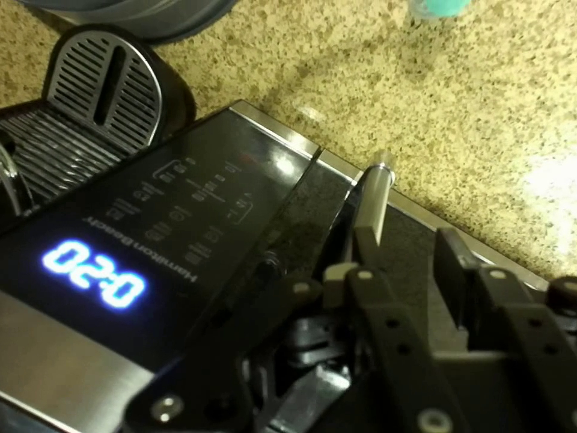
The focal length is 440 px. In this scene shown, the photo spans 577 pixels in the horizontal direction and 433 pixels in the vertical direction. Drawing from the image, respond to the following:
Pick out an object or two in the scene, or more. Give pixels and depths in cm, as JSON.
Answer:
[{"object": "upright silver handle", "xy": [375, 196], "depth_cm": 24.8}]

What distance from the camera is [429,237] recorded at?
0.315 m

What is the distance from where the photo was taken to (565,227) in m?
0.346

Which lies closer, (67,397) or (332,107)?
(67,397)

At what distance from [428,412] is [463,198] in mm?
320

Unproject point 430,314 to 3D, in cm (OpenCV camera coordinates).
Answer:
(7.9, 5.5, 24.0)

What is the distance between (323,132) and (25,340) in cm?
27.7

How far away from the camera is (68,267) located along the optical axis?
0.164 metres

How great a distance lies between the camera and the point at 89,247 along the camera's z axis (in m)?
0.175

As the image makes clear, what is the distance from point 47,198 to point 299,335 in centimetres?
24.9

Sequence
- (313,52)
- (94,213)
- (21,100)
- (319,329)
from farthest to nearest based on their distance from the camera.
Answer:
(21,100)
(313,52)
(94,213)
(319,329)

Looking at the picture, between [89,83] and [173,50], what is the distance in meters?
0.072

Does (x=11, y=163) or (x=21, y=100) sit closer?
(x=11, y=163)

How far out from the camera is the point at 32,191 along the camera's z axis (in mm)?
301

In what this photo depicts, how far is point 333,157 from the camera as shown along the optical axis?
1.129 feet

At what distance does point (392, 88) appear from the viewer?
339mm

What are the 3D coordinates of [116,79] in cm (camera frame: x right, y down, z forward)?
(-12.5, -10.1, 33.7)

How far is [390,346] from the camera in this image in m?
0.088
